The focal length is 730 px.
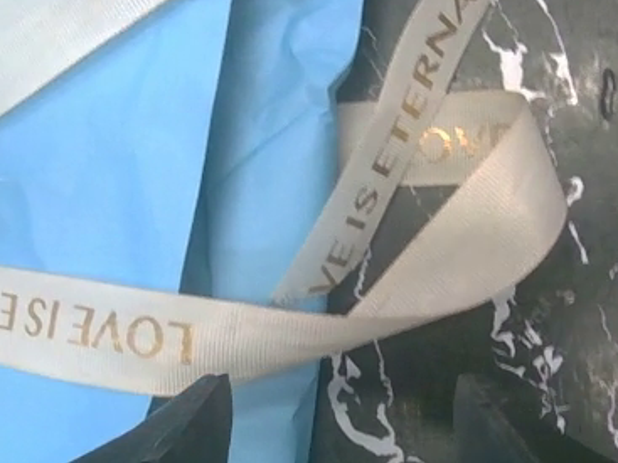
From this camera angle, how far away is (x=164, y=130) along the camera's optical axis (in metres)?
0.179

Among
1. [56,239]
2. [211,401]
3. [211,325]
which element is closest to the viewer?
[211,401]

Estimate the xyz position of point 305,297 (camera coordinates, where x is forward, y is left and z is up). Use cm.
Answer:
(19.6, 0.1, -1.8)

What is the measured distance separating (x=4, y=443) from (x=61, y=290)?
0.043 meters

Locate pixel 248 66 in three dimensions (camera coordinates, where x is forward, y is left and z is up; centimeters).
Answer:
(19.2, 1.5, 4.2)

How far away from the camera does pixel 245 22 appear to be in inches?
7.51

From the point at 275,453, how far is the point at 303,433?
0.037 feet

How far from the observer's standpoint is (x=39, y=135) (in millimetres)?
187

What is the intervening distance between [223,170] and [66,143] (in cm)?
3.9

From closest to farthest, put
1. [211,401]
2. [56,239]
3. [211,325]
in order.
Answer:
[211,401] → [211,325] → [56,239]

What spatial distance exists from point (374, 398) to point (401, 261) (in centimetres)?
5.9

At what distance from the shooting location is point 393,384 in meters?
0.211

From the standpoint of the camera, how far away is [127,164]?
0.181 meters

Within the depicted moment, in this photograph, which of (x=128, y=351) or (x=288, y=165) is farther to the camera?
(x=288, y=165)

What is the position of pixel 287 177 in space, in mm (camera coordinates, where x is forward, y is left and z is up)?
(192, 5, 14)

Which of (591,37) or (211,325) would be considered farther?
(591,37)

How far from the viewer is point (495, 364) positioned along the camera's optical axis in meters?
0.203

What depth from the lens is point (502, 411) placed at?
0.112 m

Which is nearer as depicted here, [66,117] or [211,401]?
[211,401]

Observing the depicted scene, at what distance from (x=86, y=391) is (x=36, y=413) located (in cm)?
1.7

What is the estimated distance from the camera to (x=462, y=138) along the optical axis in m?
0.200

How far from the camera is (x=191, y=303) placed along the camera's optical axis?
0.167m

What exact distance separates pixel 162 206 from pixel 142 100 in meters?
0.026
